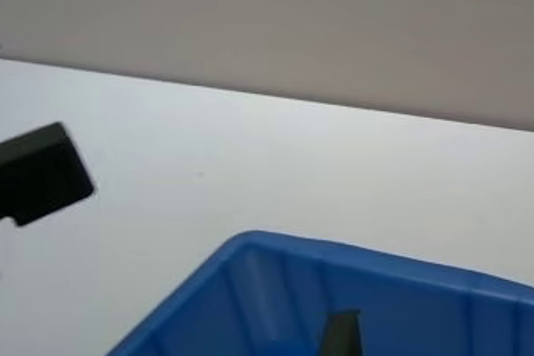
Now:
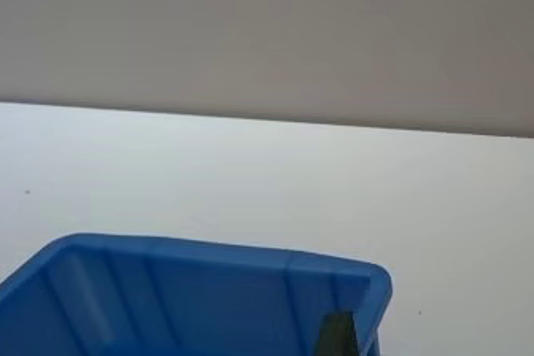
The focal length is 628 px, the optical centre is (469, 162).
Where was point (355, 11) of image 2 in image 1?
[519, 11]
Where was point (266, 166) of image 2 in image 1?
[417, 165]
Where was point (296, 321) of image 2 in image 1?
[469, 345]
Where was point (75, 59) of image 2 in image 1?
[236, 45]
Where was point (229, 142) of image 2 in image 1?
[379, 137]
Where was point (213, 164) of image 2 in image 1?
[364, 159]
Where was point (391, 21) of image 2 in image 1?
out of view
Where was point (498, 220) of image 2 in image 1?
out of view
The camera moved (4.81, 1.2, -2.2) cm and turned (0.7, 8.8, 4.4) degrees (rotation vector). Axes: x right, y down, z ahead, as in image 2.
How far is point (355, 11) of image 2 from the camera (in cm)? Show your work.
Same point in image 1: (519, 11)
Lens distortion: small
Without the rotation = (519, 11) rotated by (-0.7, -8.8, -4.4) degrees = (411, 19)
Disparity in x = 411 - 355 = 56 px
Pixels from centre = 411 - 469 = -58 px
Depth = (focal length * move right - pixels from centre * move ahead) / disparity = (628 * 4.81 - (-58) * (-2.2)) / 56 = (3020.68 - 127.6) / 56 = 2893.08 / 56 = 51.7 cm
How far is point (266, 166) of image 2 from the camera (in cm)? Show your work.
Same point in image 1: (417, 165)
Lens distortion: small
Without the rotation = (417, 165) rotated by (-0.7, -8.8, -4.4) degrees = (319, 181)
Disparity in x = 319 - 266 = 53 px
Pixels from centre = 319 - 469 = -150 px
Depth = (focal length * move right - pixels from centre * move ahead) / disparity = (628 * 4.81 - (-150) * (-2.2)) / 53 = (3020.68 - 330) / 53 = 2690.68 / 53 = 50.8 cm
